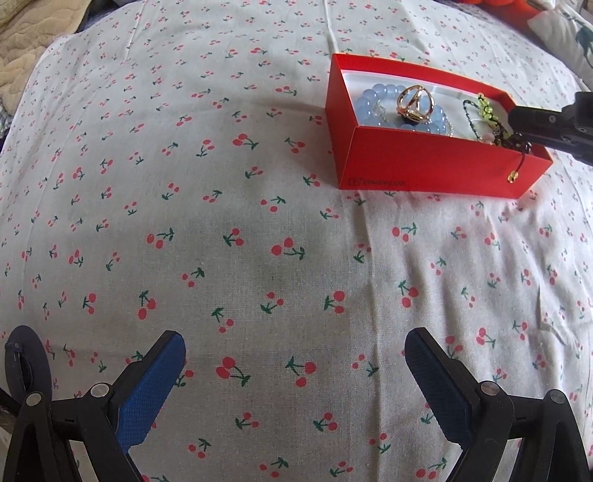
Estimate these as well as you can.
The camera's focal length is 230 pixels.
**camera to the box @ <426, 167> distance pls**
Looks like 16.0 cm.

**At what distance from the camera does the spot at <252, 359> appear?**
Its depth is about 13.6 cm.

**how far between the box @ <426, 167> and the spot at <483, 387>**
The distance is about 14.1 cm.

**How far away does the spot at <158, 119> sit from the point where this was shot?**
It's about 20.3 cm away.

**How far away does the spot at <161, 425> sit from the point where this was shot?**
Looks like 11.5 cm.

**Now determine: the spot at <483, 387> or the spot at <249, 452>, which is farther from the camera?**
The spot at <249, 452>, by depth.

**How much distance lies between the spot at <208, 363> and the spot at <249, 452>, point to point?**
approx 5.5 cm

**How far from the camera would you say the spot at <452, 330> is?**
That's 14.5 cm.

